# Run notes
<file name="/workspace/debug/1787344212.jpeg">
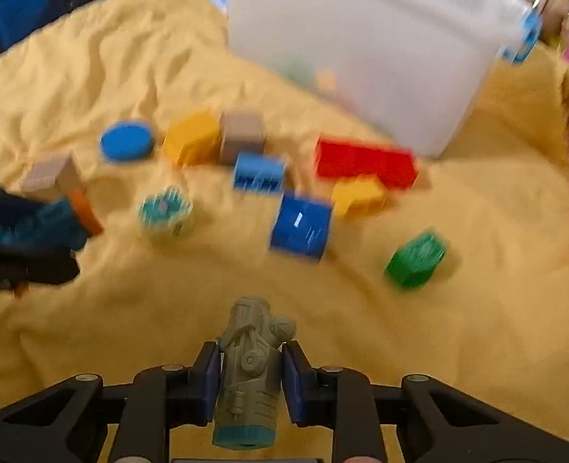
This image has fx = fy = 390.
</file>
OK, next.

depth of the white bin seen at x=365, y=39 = 27.0 cm
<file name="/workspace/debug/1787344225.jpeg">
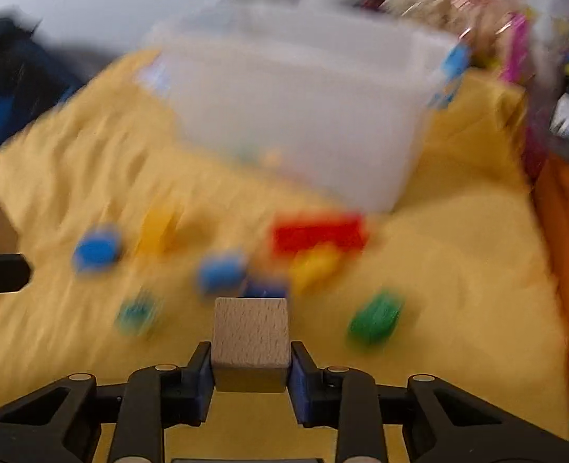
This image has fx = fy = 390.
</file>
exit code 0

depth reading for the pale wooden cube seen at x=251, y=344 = 12.3 cm
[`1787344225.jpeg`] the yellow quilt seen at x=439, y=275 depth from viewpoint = 28.6 cm
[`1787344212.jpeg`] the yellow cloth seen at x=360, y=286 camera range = 22.0 cm
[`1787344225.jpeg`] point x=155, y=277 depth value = 27.2 cm
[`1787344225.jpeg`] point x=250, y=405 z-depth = 20.2 cm
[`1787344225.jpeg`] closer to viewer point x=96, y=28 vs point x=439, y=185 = Point x=439, y=185
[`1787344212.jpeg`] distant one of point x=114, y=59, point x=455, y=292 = Point x=114, y=59
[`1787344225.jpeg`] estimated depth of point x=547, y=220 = 34.6 cm
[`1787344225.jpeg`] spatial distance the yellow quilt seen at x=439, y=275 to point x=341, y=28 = 28.3 cm
